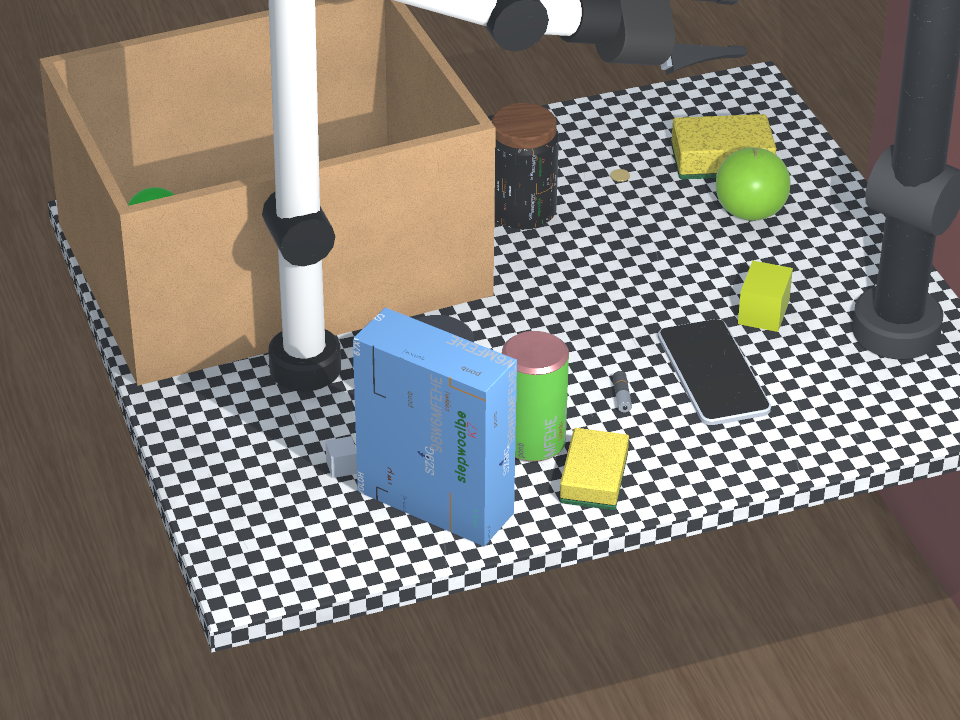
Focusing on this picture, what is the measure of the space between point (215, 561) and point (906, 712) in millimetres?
1101

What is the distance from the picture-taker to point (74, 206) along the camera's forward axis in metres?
2.797

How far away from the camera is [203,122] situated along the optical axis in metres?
2.897

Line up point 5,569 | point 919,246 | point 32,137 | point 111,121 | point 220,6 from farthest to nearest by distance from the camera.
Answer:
point 220,6 > point 32,137 > point 5,569 > point 111,121 > point 919,246

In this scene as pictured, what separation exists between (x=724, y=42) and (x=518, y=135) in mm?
1638

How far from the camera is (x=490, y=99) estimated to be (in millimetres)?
4272

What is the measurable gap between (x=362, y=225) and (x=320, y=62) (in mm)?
294

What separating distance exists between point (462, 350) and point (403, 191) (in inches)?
11.86

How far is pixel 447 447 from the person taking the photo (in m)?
2.471

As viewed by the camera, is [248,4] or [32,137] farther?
[248,4]

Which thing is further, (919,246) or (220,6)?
(220,6)

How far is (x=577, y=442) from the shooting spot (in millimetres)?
2601

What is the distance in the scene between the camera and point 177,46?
2.822 meters

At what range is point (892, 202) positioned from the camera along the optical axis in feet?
8.658

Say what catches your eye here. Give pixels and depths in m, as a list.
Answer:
- block (341, 457): 2.585 m
- jar (525, 166): 2.854 m

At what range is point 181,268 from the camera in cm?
263.6

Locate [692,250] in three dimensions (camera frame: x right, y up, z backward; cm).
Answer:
(23.5, 12.1, -288.9)

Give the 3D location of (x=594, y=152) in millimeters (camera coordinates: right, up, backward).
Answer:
(133, 241, -3032)
